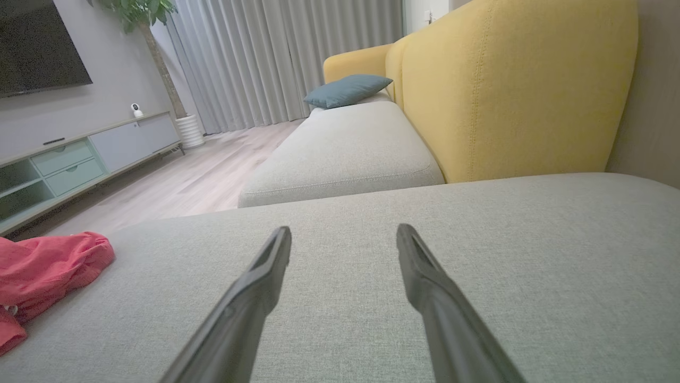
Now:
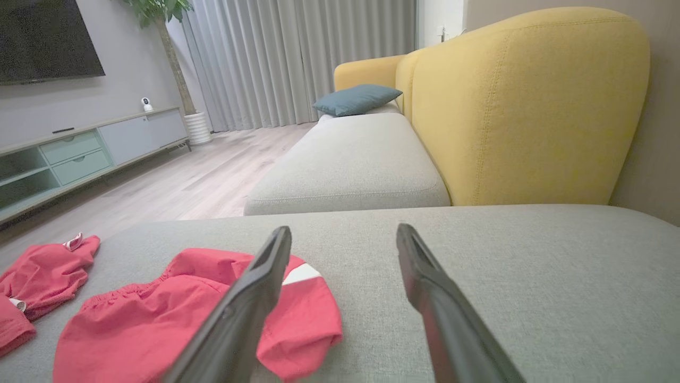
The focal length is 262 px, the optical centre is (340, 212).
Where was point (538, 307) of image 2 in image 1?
[536, 270]
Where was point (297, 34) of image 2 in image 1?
[283, 29]
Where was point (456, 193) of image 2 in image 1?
[449, 171]
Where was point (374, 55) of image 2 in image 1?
[362, 46]
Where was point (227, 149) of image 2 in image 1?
[221, 150]
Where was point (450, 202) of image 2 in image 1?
[444, 180]
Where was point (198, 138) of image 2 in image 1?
[191, 141]
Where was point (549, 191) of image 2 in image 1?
[543, 162]
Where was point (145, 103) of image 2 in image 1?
[135, 109]
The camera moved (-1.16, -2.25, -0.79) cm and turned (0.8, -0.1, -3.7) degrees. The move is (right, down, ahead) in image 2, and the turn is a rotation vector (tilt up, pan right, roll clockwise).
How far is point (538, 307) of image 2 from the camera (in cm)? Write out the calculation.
Same point in image 1: (536, 270)
Lens distortion: small
With the camera's turn undone = (536, 270) rotated by (-0.8, 0.1, 3.7) degrees = (533, 287)
Parallax in y = 287 − 307 = -20 px
Pixels from centre = 287 − 212 = 75 px
Depth = (focal length × move down − pixels from centre × move ahead) / parallax = (262 × (-2.25) − 75 × (-0.79)) / (-20) = (-589.5 − (-59.25)) / (-20) = -530.25 / (-20) = 26.5 cm
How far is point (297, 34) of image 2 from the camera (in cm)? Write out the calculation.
Same point in image 1: (283, 29)
Lens distortion: small
With the camera's turn undone = (283, 29) rotated by (-0.8, 0.1, 3.7) degrees = (296, 31)
Parallax in y = 31 − 34 = -3 px, too small to triangulate
Estimated depth ≈ 327.0 cm
